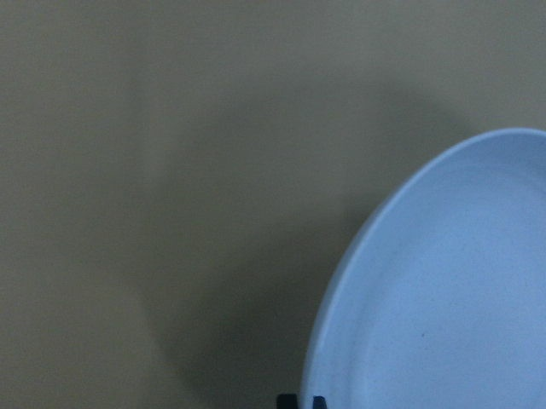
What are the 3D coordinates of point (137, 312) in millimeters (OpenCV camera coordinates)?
(-69, 54, 202)

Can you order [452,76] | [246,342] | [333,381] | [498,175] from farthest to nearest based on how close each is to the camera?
[452,76], [246,342], [498,175], [333,381]

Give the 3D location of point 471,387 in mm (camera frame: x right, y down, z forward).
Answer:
(101, 92, 201)

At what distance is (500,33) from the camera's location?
0.801 feet

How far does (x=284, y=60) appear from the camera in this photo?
0.697 feet

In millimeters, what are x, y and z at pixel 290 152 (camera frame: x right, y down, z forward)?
(9, -30, 217)

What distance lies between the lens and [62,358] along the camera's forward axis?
19.6 centimetres

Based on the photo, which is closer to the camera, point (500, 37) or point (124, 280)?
point (124, 280)

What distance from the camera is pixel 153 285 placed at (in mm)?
203

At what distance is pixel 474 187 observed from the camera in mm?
195

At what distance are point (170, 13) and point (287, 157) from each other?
0.304 ft

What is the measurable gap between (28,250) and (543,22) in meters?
0.327

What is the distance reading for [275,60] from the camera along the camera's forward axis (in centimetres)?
21.1

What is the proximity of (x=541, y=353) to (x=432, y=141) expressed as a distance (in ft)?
0.432

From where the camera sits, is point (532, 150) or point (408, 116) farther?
point (408, 116)

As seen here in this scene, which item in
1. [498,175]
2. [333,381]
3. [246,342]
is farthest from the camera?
[246,342]

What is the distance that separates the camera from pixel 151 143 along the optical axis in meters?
0.200

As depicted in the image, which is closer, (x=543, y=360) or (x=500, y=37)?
(x=543, y=360)

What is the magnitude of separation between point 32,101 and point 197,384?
16.5 centimetres

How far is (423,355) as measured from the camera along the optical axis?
0.630 ft

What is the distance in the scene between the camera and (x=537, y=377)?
21.6cm

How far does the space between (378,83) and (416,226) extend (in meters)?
0.089

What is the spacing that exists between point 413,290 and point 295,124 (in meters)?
0.104
